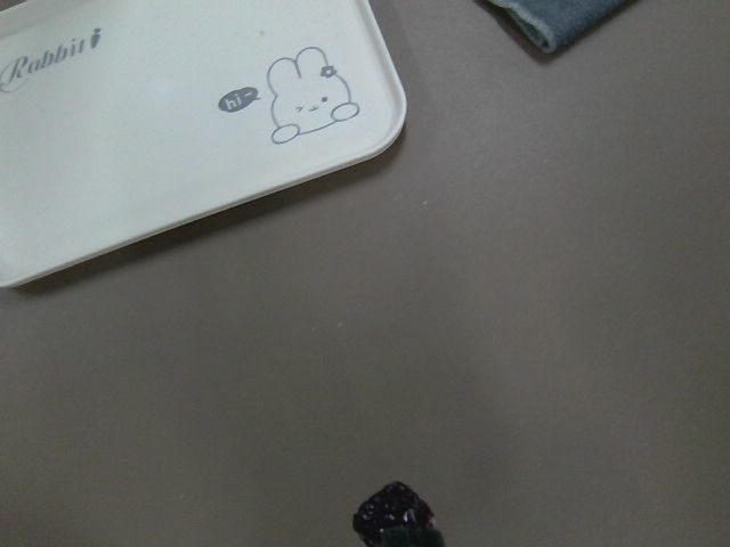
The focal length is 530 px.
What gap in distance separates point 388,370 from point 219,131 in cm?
19.4

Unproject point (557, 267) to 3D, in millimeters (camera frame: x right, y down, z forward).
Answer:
(106, -3, 295)

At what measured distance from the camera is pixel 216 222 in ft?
1.105

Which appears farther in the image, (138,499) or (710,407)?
(138,499)

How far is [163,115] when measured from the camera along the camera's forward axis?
1.191 feet

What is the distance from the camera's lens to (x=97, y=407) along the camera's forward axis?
1.042 ft

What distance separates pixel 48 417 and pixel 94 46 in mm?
266

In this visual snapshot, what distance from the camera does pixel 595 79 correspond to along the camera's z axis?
0.320 m

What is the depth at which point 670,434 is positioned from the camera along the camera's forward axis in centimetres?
26.4

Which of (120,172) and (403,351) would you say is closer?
(403,351)

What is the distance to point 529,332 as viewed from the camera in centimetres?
28.8

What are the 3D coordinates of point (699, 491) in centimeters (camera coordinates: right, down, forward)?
(16.2, 10.7, 25.6)

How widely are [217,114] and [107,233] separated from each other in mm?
106

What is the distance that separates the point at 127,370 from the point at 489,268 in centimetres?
22.5

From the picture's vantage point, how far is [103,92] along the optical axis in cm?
37.7

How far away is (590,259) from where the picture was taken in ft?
0.961

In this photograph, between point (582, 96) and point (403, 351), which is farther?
point (582, 96)

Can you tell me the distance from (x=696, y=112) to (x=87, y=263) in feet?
1.265

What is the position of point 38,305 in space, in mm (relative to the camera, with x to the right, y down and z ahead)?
(-213, 22, 342)

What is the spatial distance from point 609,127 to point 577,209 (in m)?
0.055

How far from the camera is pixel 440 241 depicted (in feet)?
1.015

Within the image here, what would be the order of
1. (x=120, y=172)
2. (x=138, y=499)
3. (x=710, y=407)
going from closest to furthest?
(x=710, y=407) < (x=138, y=499) < (x=120, y=172)

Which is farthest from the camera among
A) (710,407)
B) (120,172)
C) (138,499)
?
(120,172)
